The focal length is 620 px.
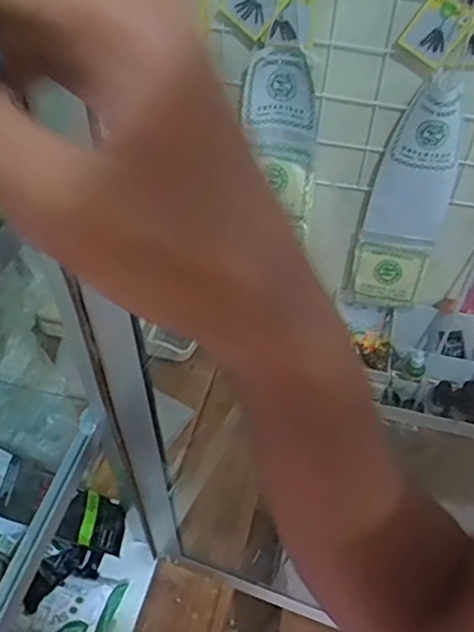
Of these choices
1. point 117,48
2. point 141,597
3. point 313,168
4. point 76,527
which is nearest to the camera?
point 117,48

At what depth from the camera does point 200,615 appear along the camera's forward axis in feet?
2.053

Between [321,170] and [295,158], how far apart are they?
38 mm

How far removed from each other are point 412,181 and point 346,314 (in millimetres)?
253

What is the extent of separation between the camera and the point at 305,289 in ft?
0.542

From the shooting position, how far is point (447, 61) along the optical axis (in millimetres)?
613

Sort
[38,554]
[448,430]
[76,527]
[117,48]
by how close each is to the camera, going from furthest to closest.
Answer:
[448,430] > [76,527] > [38,554] > [117,48]

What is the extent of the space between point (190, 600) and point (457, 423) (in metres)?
0.423

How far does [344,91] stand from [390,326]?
340 mm

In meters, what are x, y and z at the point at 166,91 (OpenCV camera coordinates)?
(-0.016, -0.051, 0.141)

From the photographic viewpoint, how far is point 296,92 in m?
0.676

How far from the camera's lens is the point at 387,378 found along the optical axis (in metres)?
0.802

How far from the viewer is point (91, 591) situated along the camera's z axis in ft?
1.882

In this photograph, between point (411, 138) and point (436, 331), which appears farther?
point (436, 331)

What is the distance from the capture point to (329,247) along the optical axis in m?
0.851

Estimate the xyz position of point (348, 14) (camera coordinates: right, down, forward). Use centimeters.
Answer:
(11.3, -30.5, 61.5)

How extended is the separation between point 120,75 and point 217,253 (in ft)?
0.147

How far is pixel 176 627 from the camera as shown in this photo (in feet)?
2.024

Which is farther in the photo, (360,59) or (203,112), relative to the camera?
(360,59)

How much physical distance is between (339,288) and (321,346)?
2.400 ft

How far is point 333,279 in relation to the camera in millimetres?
890

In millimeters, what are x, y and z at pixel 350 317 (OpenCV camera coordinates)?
(164, 2, 887)

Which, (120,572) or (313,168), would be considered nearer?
(120,572)
